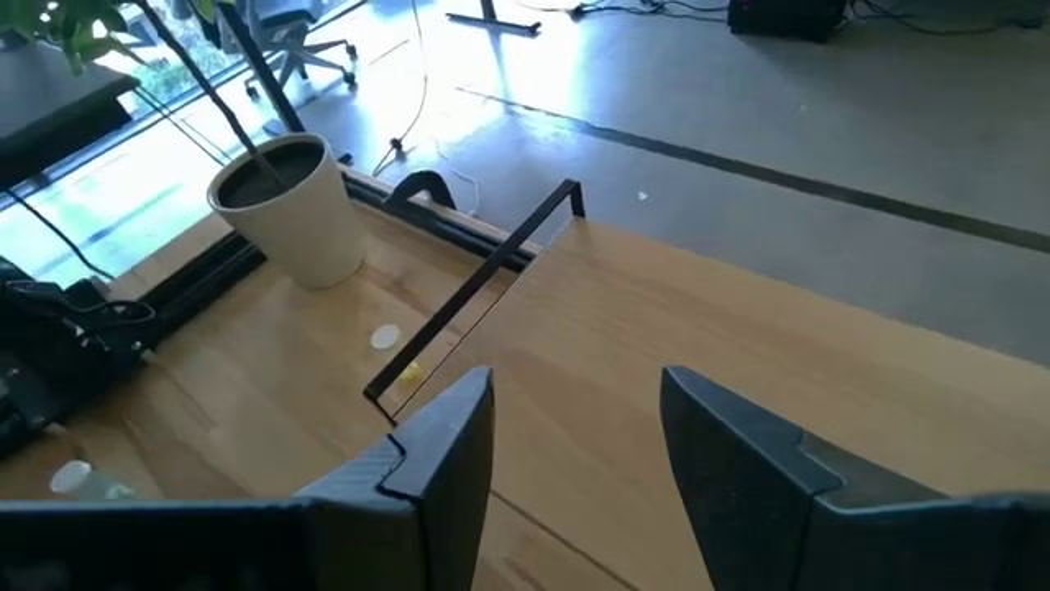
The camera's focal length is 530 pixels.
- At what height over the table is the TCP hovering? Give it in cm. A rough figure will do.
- 17 centimeters
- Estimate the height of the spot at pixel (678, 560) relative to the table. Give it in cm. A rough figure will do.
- 0 centimeters
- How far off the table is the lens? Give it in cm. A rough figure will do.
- 26 centimeters
